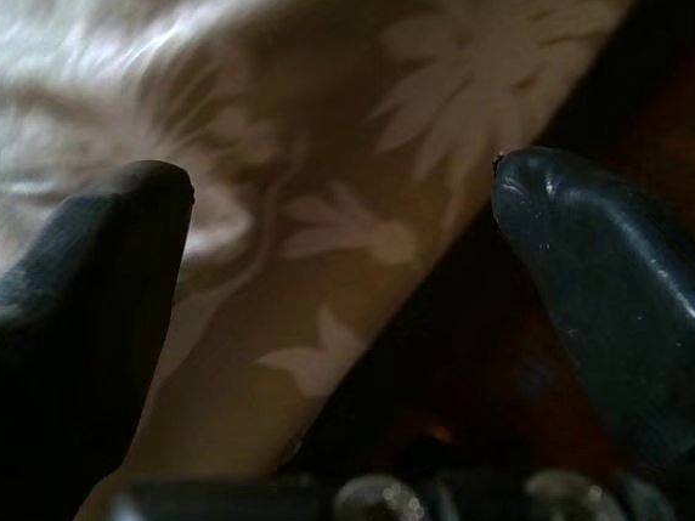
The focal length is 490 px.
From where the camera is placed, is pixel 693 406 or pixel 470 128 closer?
pixel 693 406

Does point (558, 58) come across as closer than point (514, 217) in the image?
No

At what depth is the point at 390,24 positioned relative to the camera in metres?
0.143

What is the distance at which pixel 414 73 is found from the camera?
0.527 ft

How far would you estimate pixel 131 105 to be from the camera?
0.121 meters

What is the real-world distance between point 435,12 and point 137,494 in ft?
0.505

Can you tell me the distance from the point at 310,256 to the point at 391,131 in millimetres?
51

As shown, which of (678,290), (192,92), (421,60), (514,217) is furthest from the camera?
(421,60)

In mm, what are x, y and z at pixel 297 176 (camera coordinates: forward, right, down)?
(149, -16, -26)

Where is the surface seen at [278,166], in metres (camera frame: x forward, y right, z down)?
(0.142, -0.020, -0.028)

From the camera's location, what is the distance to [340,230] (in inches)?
6.56

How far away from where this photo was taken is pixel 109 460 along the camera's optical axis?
0.222 feet

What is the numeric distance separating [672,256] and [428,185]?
0.118 meters

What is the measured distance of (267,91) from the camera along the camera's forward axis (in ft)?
0.416

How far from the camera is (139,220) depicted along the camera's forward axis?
7.1 cm

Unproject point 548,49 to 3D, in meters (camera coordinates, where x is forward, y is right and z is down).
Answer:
(0.183, 0.077, -0.081)

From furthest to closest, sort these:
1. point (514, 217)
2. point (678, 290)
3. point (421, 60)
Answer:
point (421, 60) > point (514, 217) > point (678, 290)

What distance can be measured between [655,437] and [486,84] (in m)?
0.143

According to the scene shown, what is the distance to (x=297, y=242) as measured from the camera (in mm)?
161

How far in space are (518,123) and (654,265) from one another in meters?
0.138

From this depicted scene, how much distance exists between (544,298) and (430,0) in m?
0.107

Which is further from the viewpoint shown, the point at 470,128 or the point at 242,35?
the point at 470,128

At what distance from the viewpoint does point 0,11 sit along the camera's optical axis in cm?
13.5
